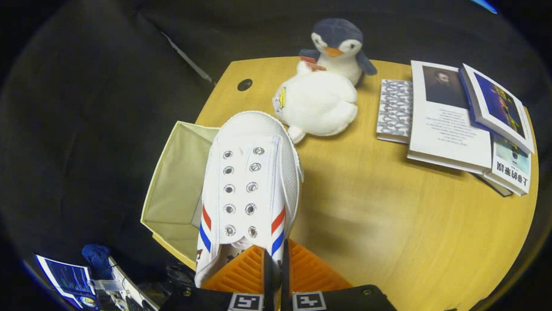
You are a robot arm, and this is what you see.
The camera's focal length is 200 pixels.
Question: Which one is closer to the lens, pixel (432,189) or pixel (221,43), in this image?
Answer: pixel (432,189)

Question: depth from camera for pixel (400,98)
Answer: 0.354 meters

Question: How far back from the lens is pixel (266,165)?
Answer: 0.141 meters

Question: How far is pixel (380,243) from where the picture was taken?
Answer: 0.305 meters

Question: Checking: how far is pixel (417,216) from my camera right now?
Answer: 0.297 meters

